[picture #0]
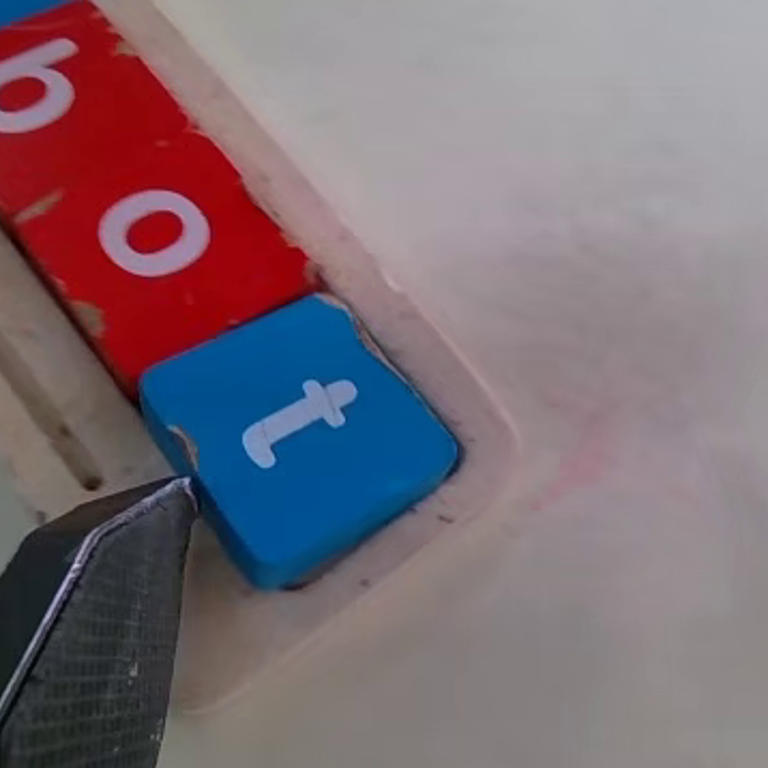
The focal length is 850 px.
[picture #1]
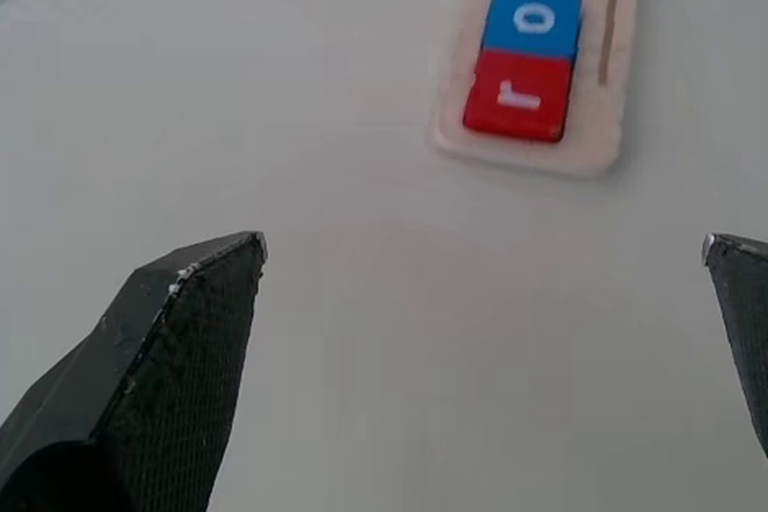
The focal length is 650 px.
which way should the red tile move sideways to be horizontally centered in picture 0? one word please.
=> right
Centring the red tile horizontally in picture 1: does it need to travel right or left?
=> left
